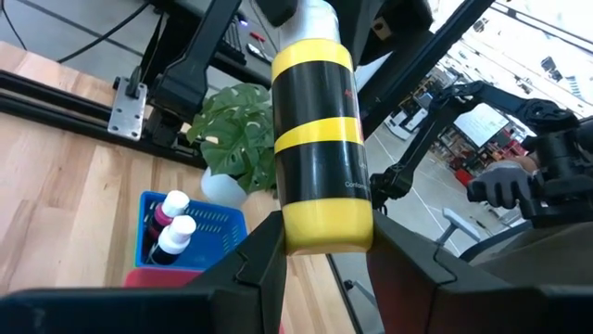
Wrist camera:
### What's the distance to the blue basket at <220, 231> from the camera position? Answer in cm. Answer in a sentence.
From where the picture was taken, the blue basket at <220, 231> is about 48.9 centimeters away.

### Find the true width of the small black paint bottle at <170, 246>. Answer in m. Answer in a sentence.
The real-world width of the small black paint bottle at <170, 246> is close to 0.033 meters.

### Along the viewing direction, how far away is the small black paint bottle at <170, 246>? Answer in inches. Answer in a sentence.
Seen from the camera, the small black paint bottle at <170, 246> lies at a depth of 13.5 inches.

